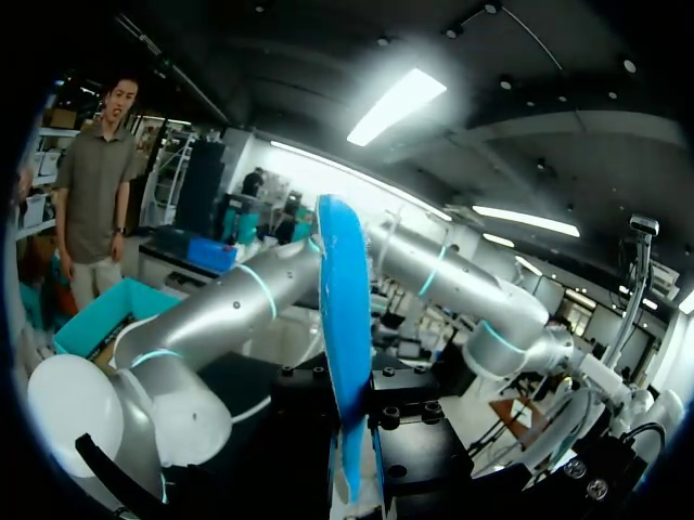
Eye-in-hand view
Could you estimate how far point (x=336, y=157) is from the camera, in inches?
175.5
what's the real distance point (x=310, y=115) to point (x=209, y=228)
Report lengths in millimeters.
3323
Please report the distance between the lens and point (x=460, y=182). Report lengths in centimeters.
403.5
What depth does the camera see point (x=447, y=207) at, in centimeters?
506.0
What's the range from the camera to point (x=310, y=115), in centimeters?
359.2
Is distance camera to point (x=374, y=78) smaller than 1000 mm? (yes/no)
no
